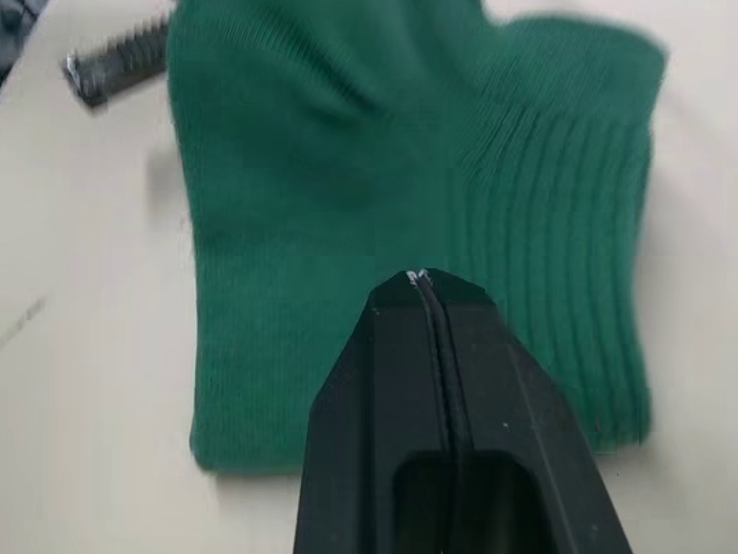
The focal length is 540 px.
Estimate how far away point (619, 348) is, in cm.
9.4
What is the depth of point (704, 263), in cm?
12.0
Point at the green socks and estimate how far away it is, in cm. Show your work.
Location: (349, 151)
Edges: (189, 194), (650, 165)
Apparent span = √((650 - 189)² + (194 - 165)²) = 462 px
Physical span ≈ 10.2 cm
Depth = focal length × physical span / apparent span = 540 × 10.2 / 462 = 11.9 cm
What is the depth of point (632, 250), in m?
0.106
